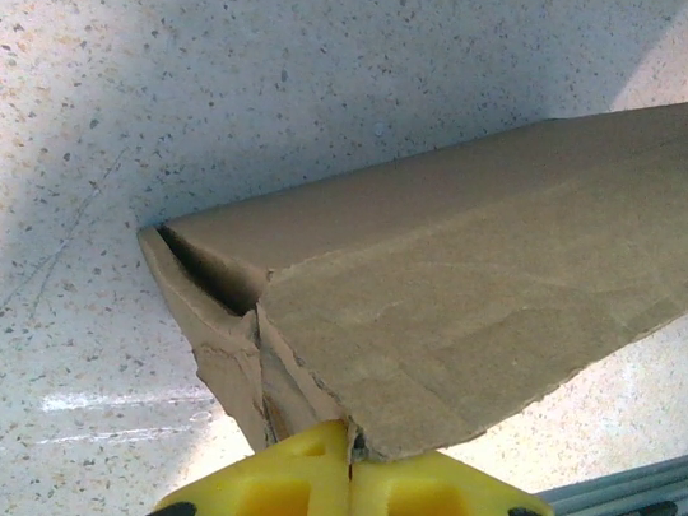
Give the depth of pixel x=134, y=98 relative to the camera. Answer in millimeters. around 228 millimeters
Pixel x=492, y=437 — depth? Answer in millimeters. around 400 millimeters
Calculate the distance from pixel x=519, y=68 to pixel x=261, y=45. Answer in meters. around 0.180 meters
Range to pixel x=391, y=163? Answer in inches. around 11.0 inches
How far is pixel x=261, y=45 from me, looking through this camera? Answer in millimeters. around 250 millimeters
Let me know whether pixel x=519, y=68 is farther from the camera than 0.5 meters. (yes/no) no
